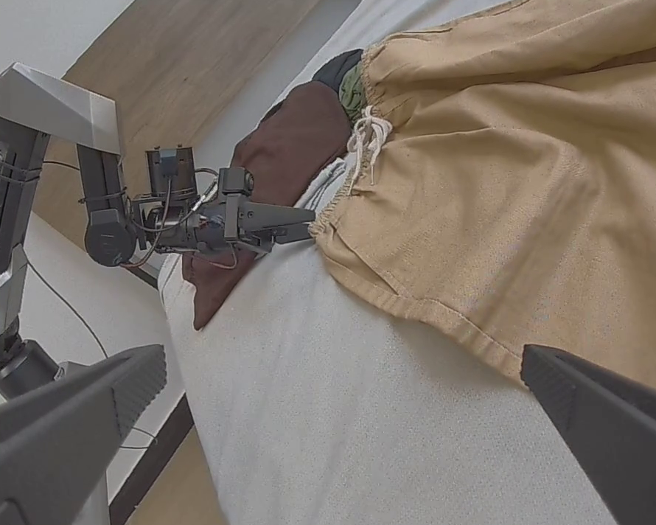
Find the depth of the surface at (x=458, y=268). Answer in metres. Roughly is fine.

0.25 metres

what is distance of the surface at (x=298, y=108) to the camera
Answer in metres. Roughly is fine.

0.60 metres

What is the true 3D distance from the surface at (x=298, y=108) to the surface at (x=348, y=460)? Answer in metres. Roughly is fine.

0.52 metres

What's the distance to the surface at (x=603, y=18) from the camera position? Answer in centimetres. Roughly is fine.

18 centimetres

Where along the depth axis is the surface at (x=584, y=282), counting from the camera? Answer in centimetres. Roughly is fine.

19 centimetres

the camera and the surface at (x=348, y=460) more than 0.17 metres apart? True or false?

True

